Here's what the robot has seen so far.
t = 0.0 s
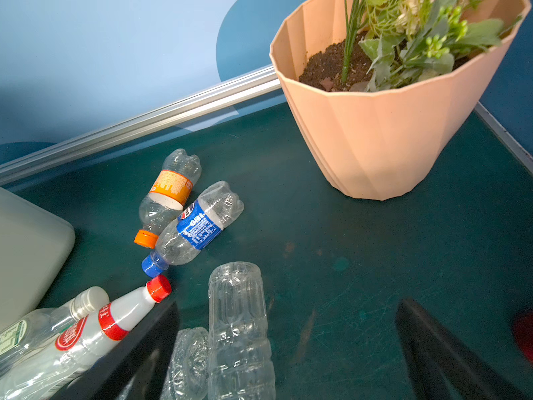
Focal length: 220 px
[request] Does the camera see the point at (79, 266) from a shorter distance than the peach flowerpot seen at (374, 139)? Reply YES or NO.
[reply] NO
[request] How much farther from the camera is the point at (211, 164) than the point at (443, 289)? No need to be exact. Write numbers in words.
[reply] two hundred fifteen millimetres
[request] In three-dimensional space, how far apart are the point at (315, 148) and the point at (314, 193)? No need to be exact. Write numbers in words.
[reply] one hundred five millimetres
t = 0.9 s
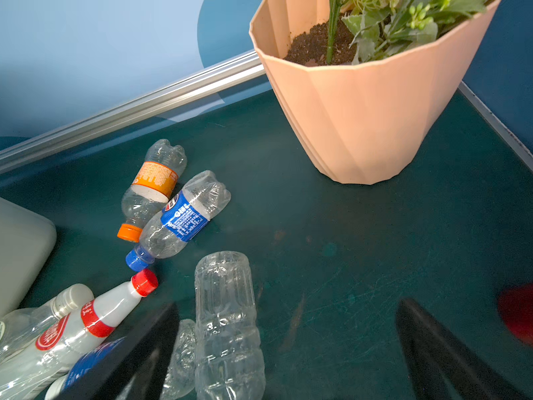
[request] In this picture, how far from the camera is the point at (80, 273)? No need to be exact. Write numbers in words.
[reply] three hundred ninety-four millimetres
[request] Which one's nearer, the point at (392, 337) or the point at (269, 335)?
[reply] the point at (392, 337)
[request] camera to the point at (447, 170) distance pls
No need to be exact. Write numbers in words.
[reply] two hundred sixty-one millimetres
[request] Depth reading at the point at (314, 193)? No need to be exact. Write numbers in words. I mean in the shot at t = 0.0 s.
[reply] three hundred thirty-two millimetres
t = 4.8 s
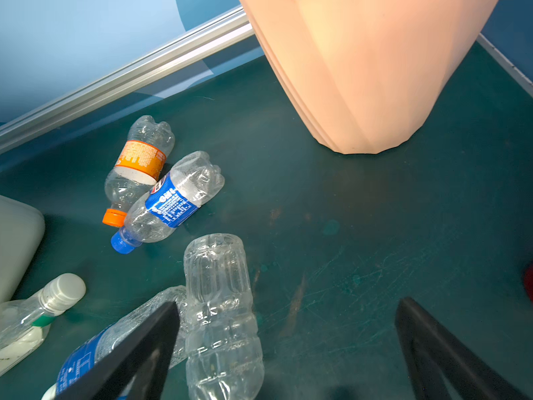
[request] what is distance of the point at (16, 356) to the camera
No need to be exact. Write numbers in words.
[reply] three hundred twenty-one millimetres
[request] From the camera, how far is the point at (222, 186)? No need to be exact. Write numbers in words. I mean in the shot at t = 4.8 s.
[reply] two hundred ninety-six millimetres
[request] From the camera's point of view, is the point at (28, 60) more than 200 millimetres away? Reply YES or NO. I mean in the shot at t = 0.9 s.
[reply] YES
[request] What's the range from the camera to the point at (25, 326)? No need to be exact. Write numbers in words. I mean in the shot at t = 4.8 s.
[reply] three hundred eight millimetres
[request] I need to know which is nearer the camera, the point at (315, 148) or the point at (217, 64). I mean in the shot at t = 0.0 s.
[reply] the point at (315, 148)
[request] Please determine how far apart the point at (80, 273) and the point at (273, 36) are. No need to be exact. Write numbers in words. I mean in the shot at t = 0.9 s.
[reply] four hundred forty-five millimetres
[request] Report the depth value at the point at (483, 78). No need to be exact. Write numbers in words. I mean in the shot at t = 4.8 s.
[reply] two hundred thirty-six millimetres
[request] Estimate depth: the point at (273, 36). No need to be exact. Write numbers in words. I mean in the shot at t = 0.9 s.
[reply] two hundred thirty-nine millimetres
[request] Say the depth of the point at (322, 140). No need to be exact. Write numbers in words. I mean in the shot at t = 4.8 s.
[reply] two hundred fifty-six millimetres
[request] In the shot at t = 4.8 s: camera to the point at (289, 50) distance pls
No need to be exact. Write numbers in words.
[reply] one hundred forty-seven millimetres
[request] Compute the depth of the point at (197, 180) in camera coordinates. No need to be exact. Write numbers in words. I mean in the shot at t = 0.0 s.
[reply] four hundred seventeen millimetres
